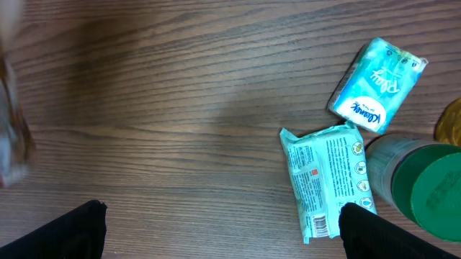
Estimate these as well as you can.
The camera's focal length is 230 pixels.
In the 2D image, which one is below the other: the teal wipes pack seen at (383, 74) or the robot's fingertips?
The robot's fingertips.
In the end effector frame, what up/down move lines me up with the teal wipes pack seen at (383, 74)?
Up 2.9 centimetres.
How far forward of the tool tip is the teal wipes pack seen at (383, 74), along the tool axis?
13.6 centimetres.
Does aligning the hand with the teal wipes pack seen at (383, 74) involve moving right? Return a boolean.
True
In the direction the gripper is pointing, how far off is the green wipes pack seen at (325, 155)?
11.8 centimetres.
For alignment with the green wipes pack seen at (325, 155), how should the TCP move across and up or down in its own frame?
Right 9.1 centimetres and down 4.3 centimetres.
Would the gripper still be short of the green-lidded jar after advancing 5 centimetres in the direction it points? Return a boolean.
True
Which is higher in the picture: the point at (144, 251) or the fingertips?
The fingertips.
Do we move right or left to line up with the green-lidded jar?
Right.
